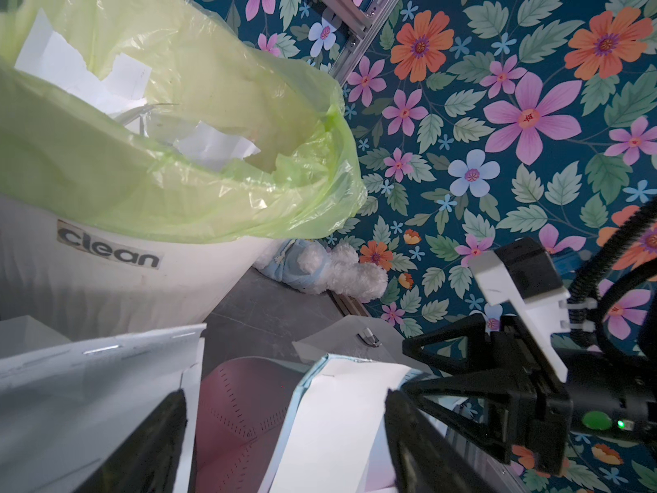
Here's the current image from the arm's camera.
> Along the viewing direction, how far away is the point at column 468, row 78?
59.4 cm
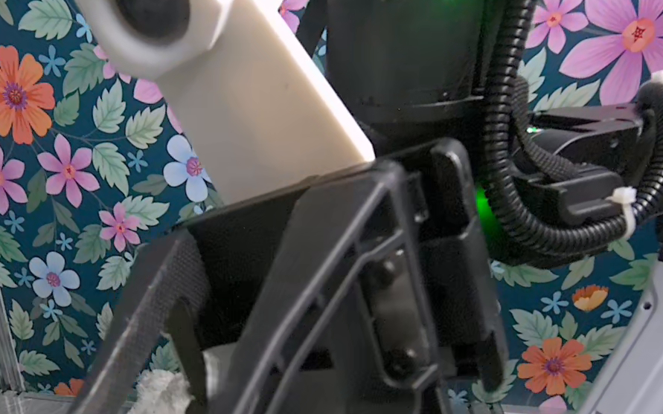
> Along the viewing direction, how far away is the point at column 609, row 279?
73.0 cm
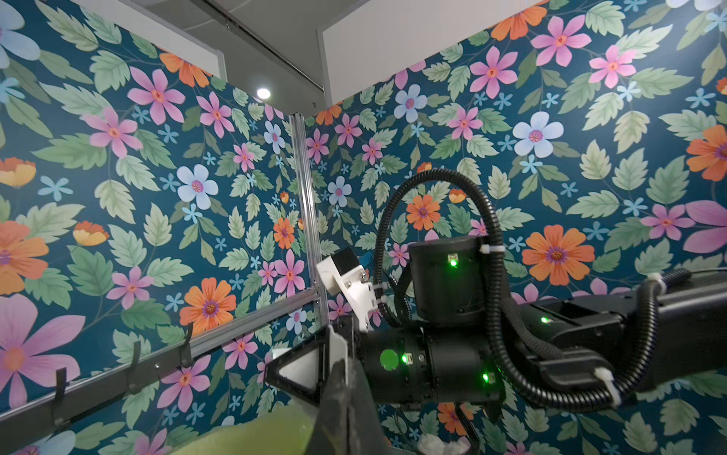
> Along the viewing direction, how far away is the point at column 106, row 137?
41.5 cm
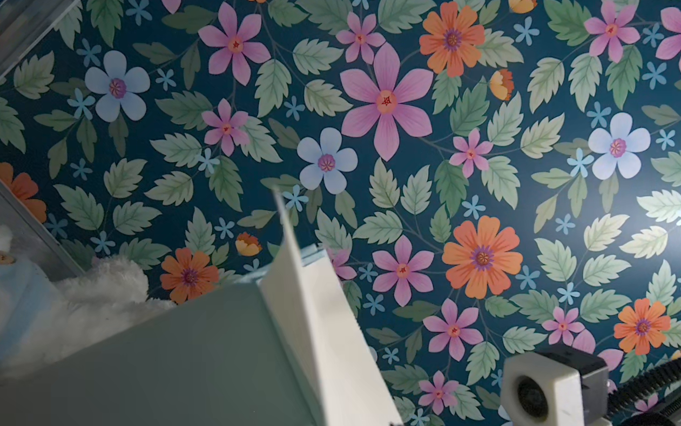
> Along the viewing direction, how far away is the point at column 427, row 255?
54.5 cm
